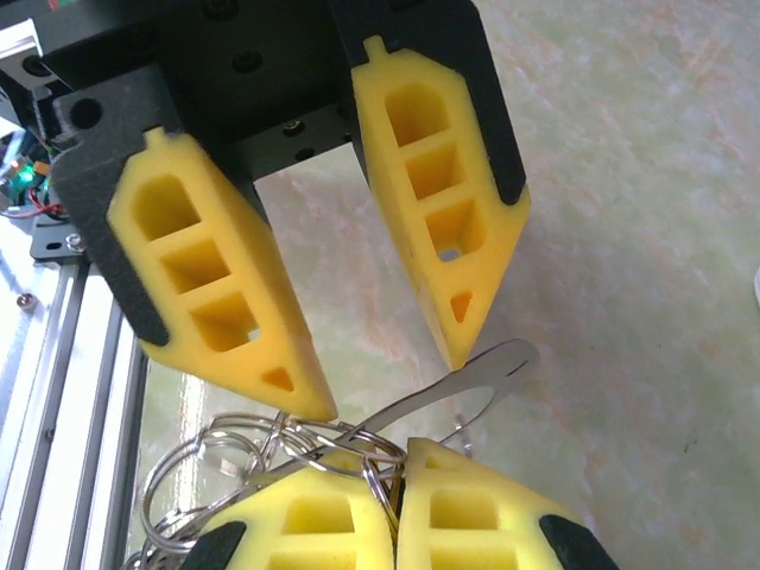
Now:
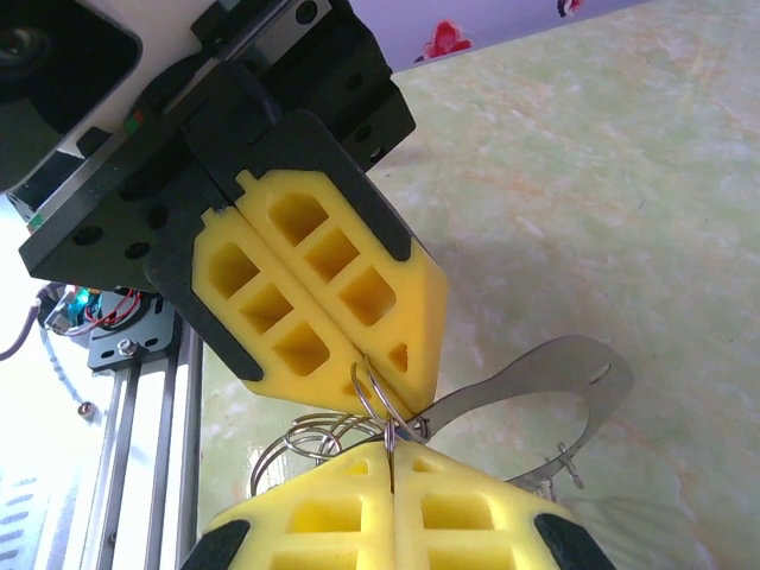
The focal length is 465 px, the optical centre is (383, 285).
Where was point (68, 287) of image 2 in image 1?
[11, 159]
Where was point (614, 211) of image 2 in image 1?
[590, 201]
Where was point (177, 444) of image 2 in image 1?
[124, 353]
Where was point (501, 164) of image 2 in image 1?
hidden
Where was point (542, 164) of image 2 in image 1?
[534, 135]
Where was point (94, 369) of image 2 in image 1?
[37, 260]
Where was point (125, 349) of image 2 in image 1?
[74, 245]
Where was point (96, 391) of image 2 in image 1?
[39, 282]
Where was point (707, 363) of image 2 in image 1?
[635, 363]
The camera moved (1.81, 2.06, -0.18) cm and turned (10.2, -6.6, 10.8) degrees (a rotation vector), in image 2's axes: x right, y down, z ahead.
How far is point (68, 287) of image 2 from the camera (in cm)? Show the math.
Same point in image 1: (11, 159)
Lens distortion: small
Without the rotation = (11, 159) rotated by (-10.2, 6.6, -10.8) degrees = (90, 310)
Disparity in y = 310 - 287 = 23 px
Pixels from centre = 310 - 285 = 25 px
Depth = (focal length · move down - pixels from centre · move ahead) / disparity = (465 · 2.06 - 25 · (-0.18)) / 23 = (957.9 - (-4.5)) / 23 = 962.4 / 23 = 41.8 cm
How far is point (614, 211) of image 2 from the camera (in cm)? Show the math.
Same point in image 1: (590, 201)
Lens distortion: small
Without the rotation = (590, 201) rotated by (-10.2, 6.6, -10.8) degrees = (639, 238)
Disparity in y = 238 - 211 = 27 px
Pixels from centre = 238 - 285 = -47 px
Depth = (focal length · move down - pixels from centre · move ahead) / disparity = (465 · 2.06 - (-47) · (-0.18)) / 27 = (957.9 - 8.46) / 27 = 949.44 / 27 = 35.2 cm
